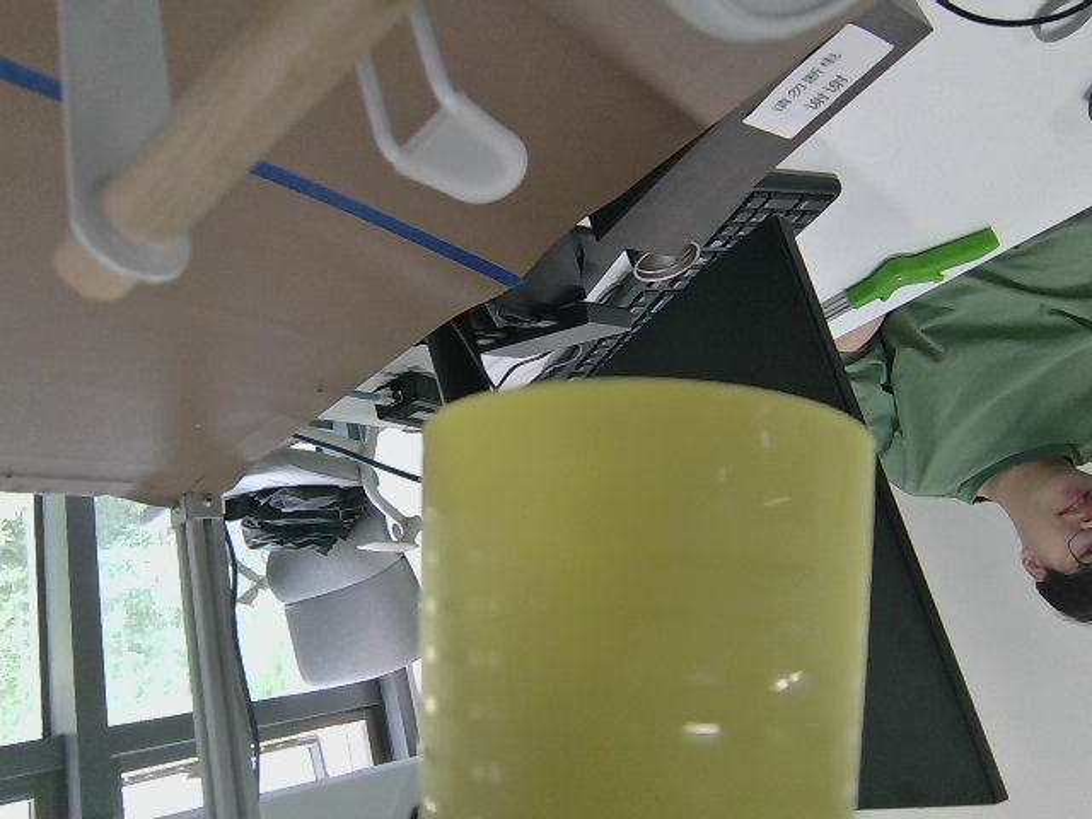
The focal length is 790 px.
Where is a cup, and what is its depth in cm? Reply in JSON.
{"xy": [645, 553], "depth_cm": 10.6}
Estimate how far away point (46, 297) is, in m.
0.41
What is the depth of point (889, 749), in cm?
38.1
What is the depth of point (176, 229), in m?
0.13
